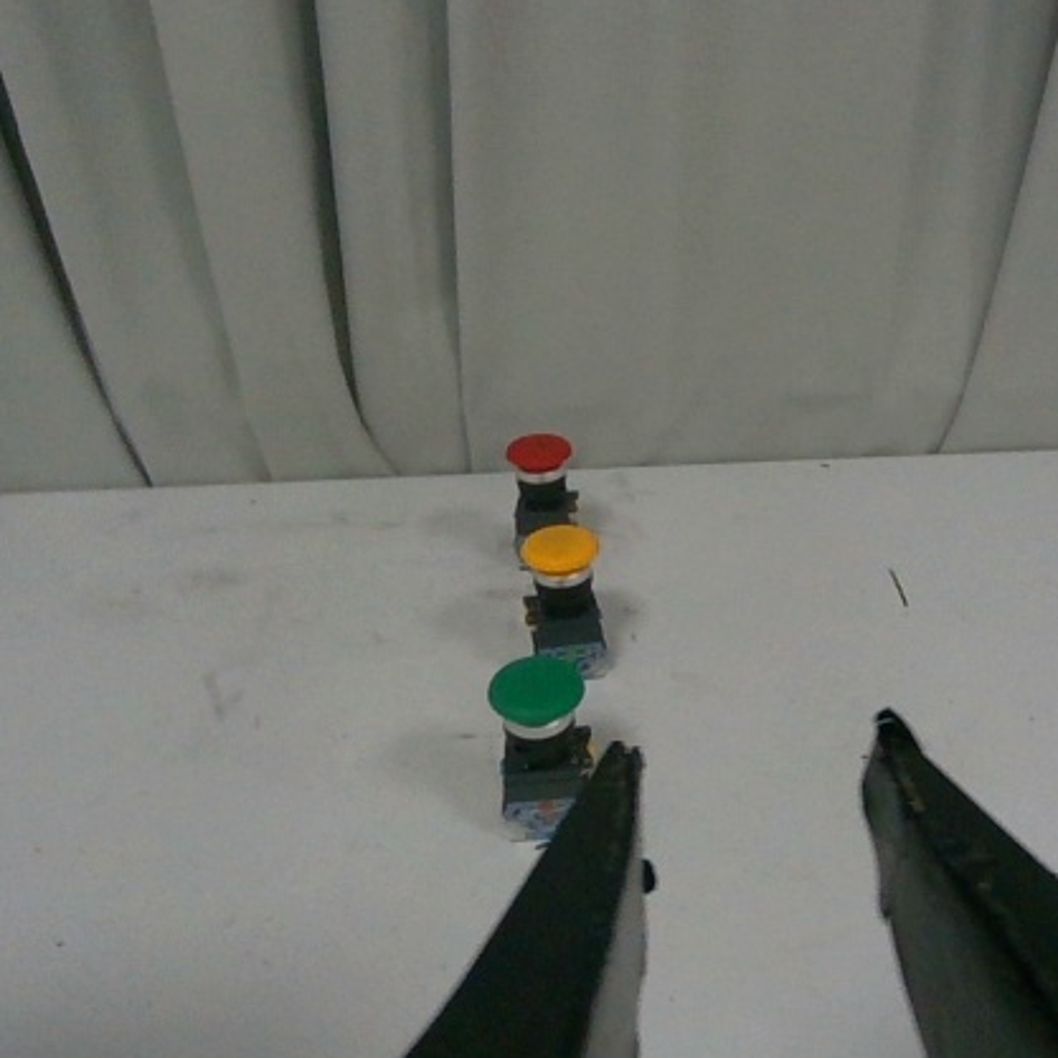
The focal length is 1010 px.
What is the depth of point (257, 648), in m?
0.557
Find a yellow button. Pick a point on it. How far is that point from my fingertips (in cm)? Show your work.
Where the fingertips would meet: at (710, 757), depth: about 10.0 cm
Yellow button: at (559, 549), depth: about 49.2 cm
Ahead = object depth - fingertip depth = 49.2 - 10.0 = 39.2 cm
Right of the fingertips: about -4.3 cm
Down from the fingertips: about -1.3 cm
Total distance = sqrt(ahead^2 + right^2 + down^2) = sqrt(39.2^2 + (-4.3)^2 + (-1.3)^2) = 39.5 cm
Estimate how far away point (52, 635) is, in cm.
57.1
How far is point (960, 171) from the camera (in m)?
0.604
